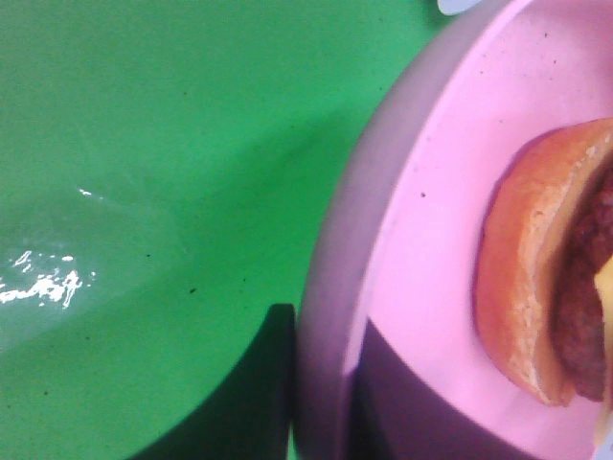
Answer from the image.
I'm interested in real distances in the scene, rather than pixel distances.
The distance from pixel (16, 408) to pixel (320, 126) is 21 cm.
The camera sees pixel (320, 126) at a depth of 29 cm.
Of pixel (367, 25) and pixel (95, 427), the lower depth value goes to pixel (95, 427).
In the real scene, pixel (196, 166) and pixel (588, 175) are separated by 18 cm, point to point.
